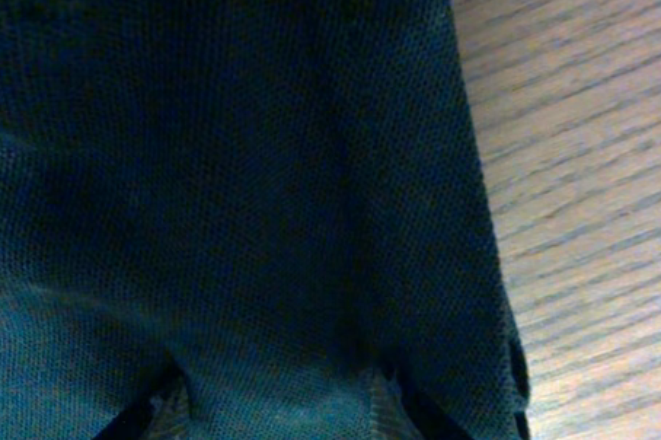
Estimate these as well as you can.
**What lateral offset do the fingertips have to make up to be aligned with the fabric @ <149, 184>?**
left by 2.1 centimetres

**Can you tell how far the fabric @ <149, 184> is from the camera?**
roughly 8.0 centimetres

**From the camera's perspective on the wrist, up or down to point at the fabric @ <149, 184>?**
up

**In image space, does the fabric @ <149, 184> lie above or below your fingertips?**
above

